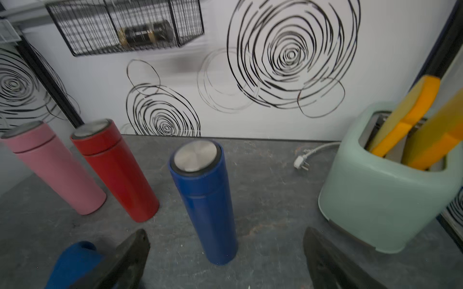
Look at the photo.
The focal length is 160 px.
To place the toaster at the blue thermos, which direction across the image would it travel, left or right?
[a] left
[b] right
[a]
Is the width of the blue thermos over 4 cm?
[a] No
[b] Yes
[b]
